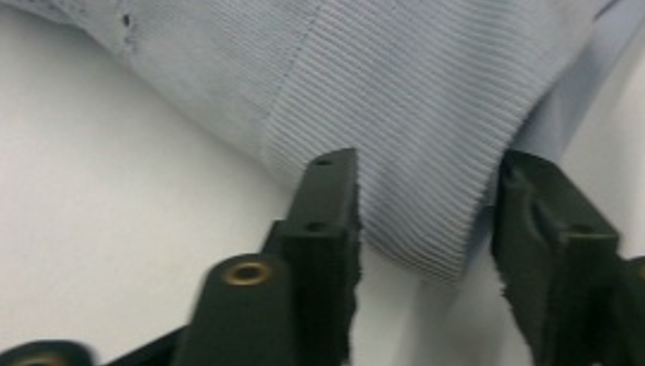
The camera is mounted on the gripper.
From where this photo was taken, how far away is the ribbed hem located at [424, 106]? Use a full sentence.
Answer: In camera coordinates, the ribbed hem located at [424, 106] has a depth of 106 mm.
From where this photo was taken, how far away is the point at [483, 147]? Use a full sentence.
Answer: In camera coordinates, the point at [483, 147] has a depth of 97 mm.
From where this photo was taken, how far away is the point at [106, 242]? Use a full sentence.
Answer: In camera coordinates, the point at [106, 242] has a depth of 157 mm.
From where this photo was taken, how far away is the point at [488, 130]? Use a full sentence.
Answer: In camera coordinates, the point at [488, 130] has a depth of 97 mm.
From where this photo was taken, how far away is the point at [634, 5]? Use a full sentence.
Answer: In camera coordinates, the point at [634, 5] has a depth of 152 mm.
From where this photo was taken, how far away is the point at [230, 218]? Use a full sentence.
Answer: In camera coordinates, the point at [230, 218] has a depth of 151 mm.
